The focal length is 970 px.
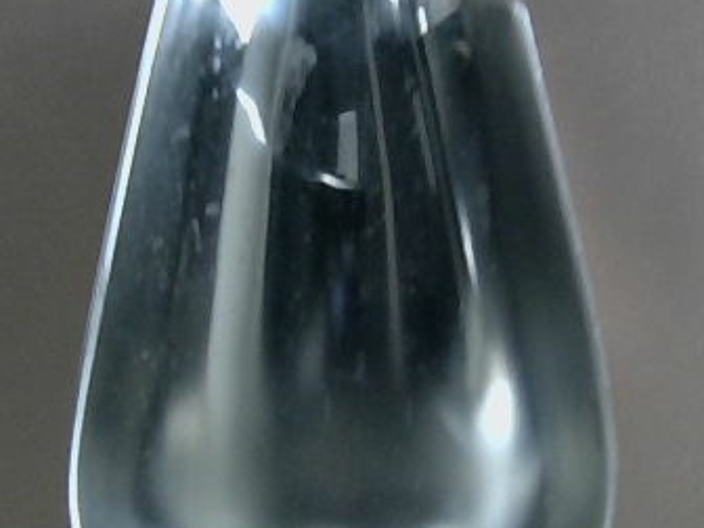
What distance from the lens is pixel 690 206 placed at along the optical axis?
21.5 centimetres

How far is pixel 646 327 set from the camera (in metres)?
0.22

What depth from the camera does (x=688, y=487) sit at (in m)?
0.22

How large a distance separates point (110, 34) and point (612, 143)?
0.361 feet

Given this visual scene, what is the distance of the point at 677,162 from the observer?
0.702ft

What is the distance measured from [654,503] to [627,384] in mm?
29

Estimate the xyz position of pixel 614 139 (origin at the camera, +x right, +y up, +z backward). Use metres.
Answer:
(0.058, 0.027, -0.213)

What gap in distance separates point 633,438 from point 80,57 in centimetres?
14.7

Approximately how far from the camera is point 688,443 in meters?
0.22

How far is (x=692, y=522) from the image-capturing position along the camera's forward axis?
219 millimetres

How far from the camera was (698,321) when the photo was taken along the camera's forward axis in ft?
0.71

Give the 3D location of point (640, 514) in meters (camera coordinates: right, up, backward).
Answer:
(0.066, -0.057, -0.218)

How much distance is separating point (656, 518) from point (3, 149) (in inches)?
6.52

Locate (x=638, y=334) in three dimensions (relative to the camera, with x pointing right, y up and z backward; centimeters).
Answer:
(6.4, -1.6, -21.6)

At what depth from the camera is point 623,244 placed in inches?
8.44

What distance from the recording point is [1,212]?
208mm
